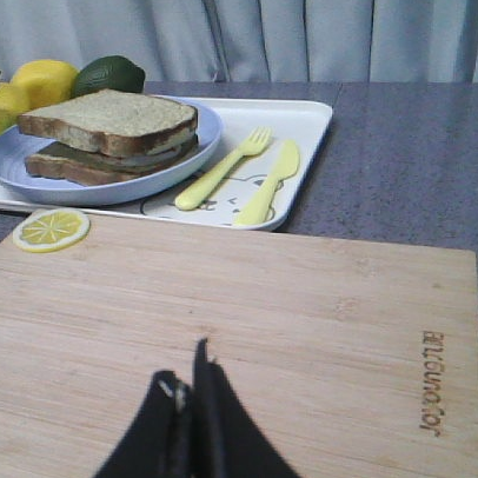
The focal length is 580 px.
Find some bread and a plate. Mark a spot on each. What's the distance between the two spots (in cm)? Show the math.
Bread: pixel (110, 123), depth ≈ 49.7 cm
Plate: pixel (6, 155), depth ≈ 56.4 cm
Offset across the image ≈ 10.9 cm
Depth offset = 56.4 − 49.7 = 6.7 cm
Distance = √(offset across the image² + depth offset²) = √(10.9² + 6.7²) = 12.8 cm
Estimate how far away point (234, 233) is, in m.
0.417
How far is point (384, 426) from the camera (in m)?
0.267
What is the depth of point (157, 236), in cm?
42.7
